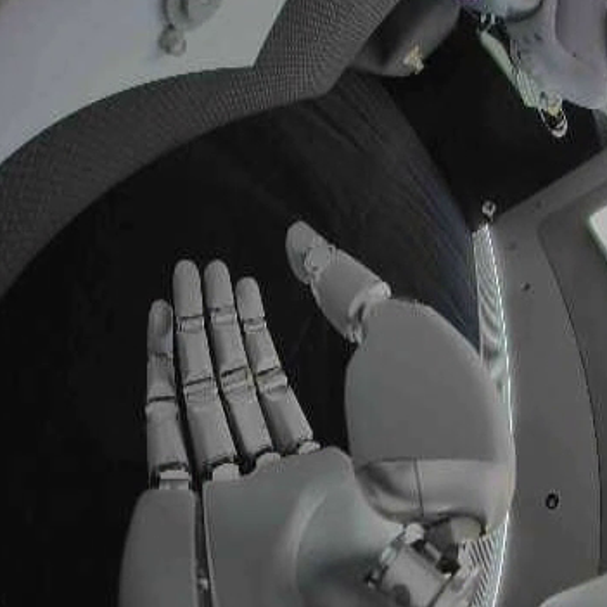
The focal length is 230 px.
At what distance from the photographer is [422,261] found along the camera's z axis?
1469mm

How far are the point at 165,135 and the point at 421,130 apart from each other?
2.849 metres

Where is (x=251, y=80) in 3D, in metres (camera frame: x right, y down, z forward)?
(-0.086, -0.283, 0.302)

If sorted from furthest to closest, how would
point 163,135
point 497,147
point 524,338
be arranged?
point 497,147
point 524,338
point 163,135

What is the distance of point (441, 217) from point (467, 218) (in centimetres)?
101.4

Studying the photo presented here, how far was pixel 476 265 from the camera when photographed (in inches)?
91.97

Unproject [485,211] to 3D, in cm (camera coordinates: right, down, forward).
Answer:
(232.0, -98.4, 234.6)

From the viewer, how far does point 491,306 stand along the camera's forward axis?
1.910 m

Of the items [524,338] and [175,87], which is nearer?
[175,87]

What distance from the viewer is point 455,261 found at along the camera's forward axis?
75.82 inches

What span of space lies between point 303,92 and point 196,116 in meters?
0.340

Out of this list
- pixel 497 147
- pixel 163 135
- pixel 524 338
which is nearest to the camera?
pixel 163 135

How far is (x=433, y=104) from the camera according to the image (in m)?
1.954

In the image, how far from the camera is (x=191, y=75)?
204 millimetres

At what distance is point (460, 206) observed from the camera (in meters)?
2.503

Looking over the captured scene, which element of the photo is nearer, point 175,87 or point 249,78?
point 175,87

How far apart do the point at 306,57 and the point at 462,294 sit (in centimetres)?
210.8

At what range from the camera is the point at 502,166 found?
75.61 inches

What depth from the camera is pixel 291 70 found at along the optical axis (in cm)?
36.4

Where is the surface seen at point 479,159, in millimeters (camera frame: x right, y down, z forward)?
(2034, -1387, 2044)

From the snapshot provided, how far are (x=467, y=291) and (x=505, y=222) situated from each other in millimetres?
1133

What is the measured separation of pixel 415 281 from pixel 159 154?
4.601 feet

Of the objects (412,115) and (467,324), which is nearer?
(467,324)
